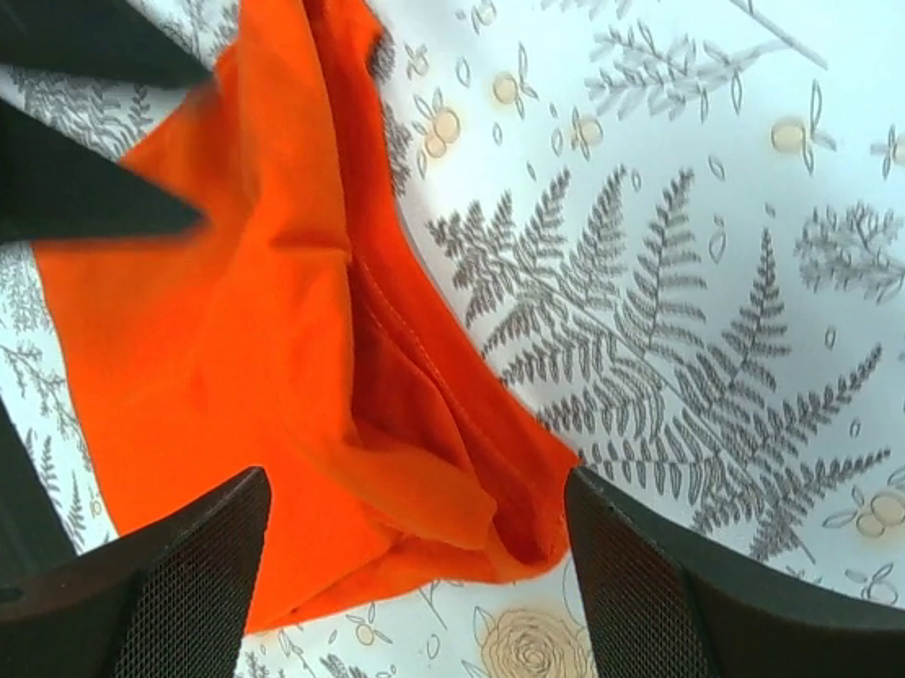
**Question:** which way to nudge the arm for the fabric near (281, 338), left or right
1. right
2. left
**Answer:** 2. left

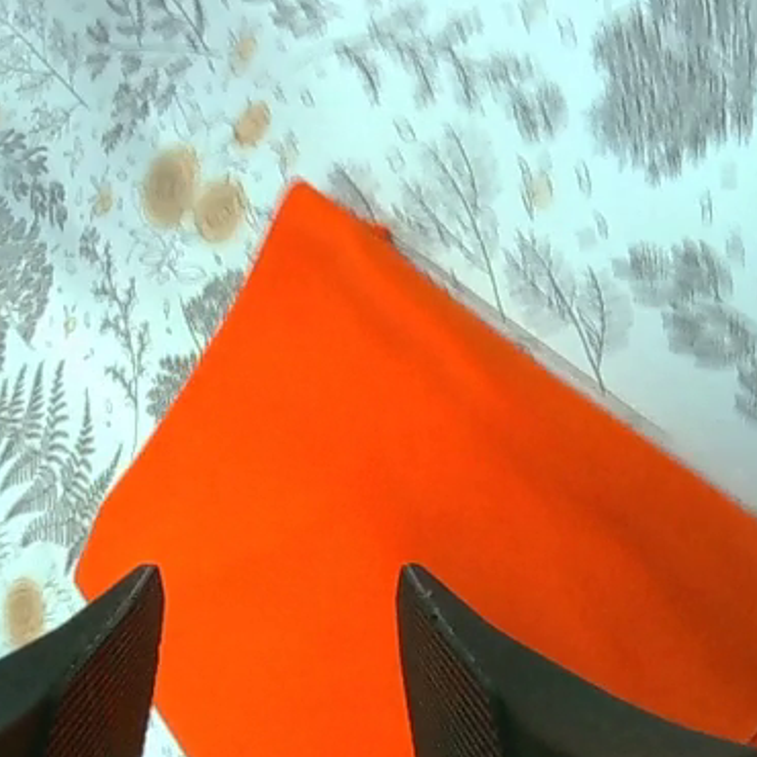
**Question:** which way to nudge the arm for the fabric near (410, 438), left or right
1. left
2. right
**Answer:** 2. right

